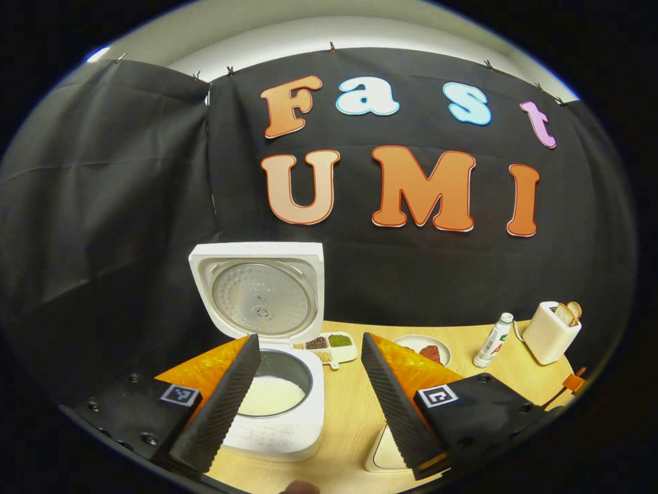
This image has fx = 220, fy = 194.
how far away is the surface at 175,357 from the camera in this shot
66 cm
how far away is the surface at 188,214 from the camera in this shot
81 cm
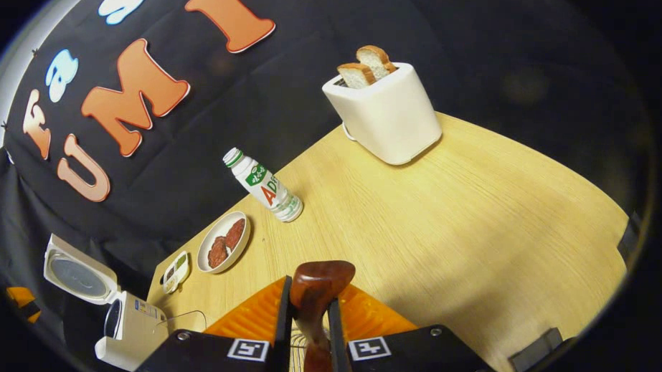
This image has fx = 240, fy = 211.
how far away is the surface at 377,175 from the camera in this shot
41 cm
how far away is the wooden table at 455,223 from the camera in this shot
26 cm
